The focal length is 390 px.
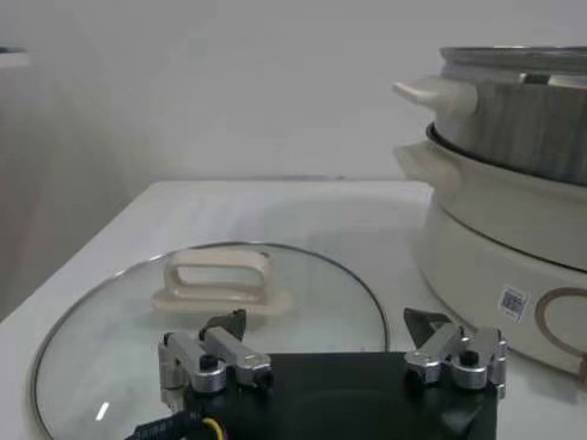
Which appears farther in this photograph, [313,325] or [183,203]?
[183,203]

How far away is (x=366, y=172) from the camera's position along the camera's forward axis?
0.678 meters

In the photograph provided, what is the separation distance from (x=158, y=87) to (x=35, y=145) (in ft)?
0.802

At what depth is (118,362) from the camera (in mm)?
307

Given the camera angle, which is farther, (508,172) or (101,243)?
(101,243)

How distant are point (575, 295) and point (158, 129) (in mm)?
615

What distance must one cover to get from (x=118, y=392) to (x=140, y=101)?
49.5 centimetres

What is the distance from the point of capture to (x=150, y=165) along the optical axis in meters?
0.688

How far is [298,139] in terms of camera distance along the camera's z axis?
2.163 feet

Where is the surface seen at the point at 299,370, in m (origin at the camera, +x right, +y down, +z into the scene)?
(0.002, 0.059, 0.155)

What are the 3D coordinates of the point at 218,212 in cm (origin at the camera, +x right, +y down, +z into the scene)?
(-10.8, -1.1, 56.8)

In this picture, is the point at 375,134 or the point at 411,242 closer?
the point at 411,242

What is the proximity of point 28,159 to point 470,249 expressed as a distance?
2.374 feet

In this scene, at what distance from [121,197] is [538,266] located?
66.2cm

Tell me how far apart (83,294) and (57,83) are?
416 mm

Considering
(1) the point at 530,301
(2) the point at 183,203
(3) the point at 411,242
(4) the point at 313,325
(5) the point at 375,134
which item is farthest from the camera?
(5) the point at 375,134

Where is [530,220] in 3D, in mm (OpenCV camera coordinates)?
(159, 0, 257)

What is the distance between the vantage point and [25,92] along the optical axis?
25.31 inches

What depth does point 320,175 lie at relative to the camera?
68.3cm

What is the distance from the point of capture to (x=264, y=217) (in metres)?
0.550

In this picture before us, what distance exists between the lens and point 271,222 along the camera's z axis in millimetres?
533

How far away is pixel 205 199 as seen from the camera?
2.005 feet

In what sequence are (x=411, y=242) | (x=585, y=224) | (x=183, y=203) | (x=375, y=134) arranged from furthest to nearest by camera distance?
(x=375, y=134) > (x=183, y=203) > (x=411, y=242) > (x=585, y=224)
